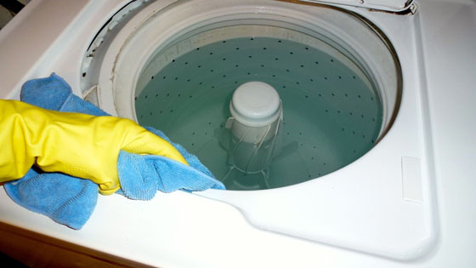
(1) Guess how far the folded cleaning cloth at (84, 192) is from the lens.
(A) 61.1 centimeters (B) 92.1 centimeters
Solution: (A)
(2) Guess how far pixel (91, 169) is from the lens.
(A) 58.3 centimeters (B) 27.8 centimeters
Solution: (A)
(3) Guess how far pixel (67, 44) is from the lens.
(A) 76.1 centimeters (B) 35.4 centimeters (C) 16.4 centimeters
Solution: (A)
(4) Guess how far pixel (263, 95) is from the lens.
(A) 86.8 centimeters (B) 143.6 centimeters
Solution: (A)
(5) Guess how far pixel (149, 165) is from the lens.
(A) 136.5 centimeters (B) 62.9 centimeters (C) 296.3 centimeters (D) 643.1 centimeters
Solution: (B)
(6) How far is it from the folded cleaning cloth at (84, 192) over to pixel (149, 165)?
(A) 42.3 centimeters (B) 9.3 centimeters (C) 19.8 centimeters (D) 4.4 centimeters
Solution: (B)
